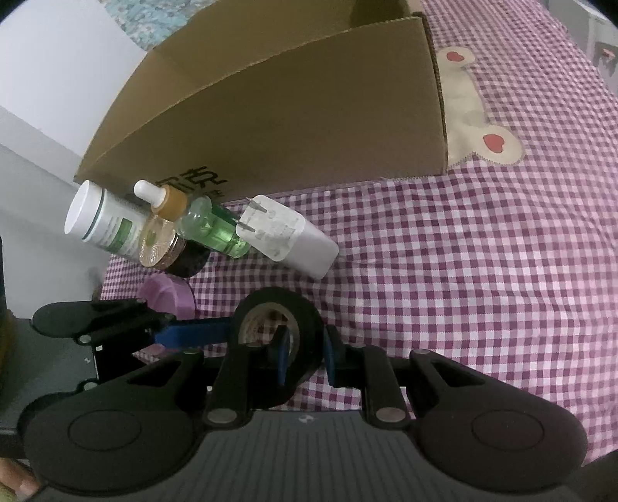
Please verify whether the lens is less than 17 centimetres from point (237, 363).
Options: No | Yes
Yes
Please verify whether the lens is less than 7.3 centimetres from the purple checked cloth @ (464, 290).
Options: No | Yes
No
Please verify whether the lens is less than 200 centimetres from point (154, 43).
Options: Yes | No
Yes
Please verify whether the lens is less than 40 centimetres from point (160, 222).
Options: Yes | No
Yes
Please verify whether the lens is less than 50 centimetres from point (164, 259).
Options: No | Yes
Yes
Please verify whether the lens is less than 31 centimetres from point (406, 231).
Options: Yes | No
Yes
